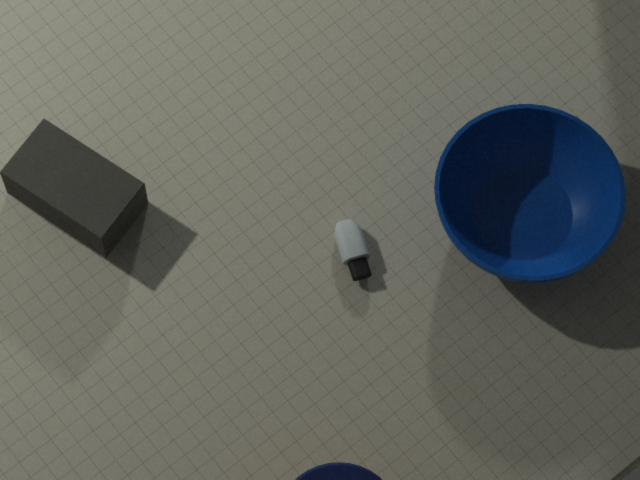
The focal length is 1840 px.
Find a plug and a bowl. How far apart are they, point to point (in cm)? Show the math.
Plug: pixel (353, 248), depth ≈ 115.1 cm
Bowl: pixel (529, 193), depth ≈ 117.7 cm
Difference in the image plane ≈ 11.8 cm
Depth difference = 117.7 - 115.1 = 2.6 cm
Distance = sqrt(difference in the image plane^2 + depth difference^2) = sqrt(11.8^2 + 2.6^2) = 12.1 cm
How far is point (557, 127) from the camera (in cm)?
116.6
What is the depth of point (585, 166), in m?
1.168
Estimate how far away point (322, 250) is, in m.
1.164
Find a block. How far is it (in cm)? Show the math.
Location: (74, 187)
Edge pixels: (18, 150), (131, 224)
Size in pixels = sqrt((131 - 18)^2 + (224 - 150)^2) = 135 px
True size ≈ 8.5 cm
Distance = focal length * true size / size in pixels = 1840 * 8.5 / 135 = 115.9 cm
